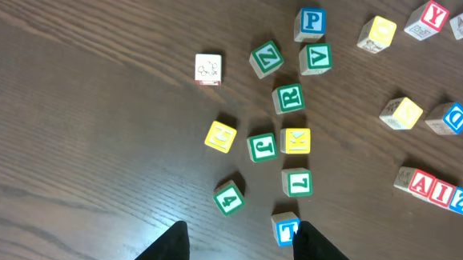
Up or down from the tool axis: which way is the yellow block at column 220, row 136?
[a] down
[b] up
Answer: [a] down
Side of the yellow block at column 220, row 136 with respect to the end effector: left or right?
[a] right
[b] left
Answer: [b] left
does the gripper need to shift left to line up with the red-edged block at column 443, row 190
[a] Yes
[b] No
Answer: [b] No
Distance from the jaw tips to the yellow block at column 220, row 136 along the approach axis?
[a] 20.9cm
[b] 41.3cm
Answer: [a] 20.9cm
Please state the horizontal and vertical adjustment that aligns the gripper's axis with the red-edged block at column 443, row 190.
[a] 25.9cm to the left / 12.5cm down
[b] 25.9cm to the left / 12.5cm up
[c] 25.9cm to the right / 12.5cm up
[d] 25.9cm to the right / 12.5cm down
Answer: [d] 25.9cm to the right / 12.5cm down
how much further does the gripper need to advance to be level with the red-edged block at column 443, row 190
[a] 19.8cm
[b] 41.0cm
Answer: [a] 19.8cm
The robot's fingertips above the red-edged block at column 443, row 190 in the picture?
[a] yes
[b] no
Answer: [b] no
